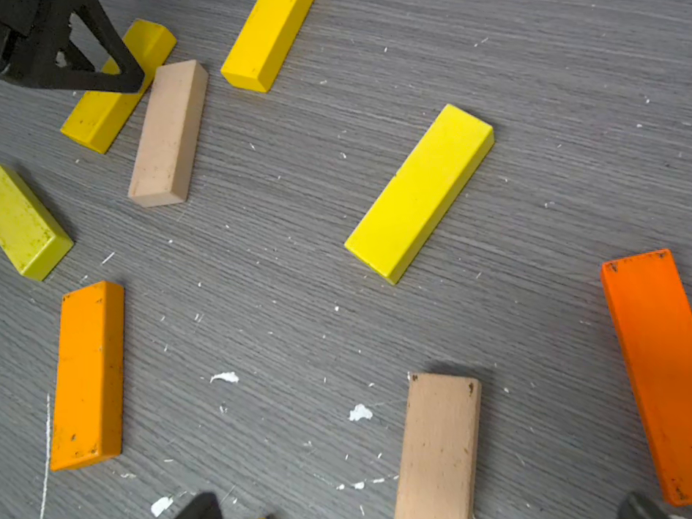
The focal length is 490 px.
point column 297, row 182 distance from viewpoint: 291 millimetres
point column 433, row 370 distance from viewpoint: 225 millimetres
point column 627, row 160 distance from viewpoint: 216 millimetres
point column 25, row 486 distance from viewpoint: 299 millimetres
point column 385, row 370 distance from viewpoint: 235 millimetres
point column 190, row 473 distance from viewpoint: 261 millimetres
